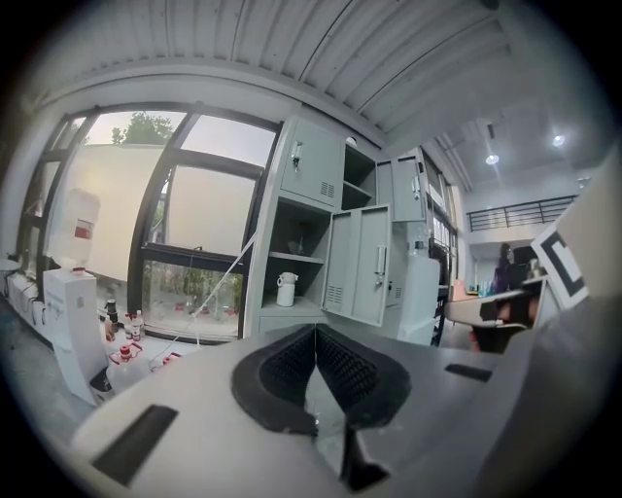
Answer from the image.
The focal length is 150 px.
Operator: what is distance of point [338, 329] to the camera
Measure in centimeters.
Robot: 9.6
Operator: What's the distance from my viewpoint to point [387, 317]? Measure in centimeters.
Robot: 77.1
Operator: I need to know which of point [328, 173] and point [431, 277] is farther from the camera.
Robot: point [431, 277]
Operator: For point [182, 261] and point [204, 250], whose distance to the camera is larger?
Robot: point [204, 250]
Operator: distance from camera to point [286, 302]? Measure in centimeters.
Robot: 56.3
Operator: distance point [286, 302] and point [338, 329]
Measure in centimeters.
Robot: 50.6
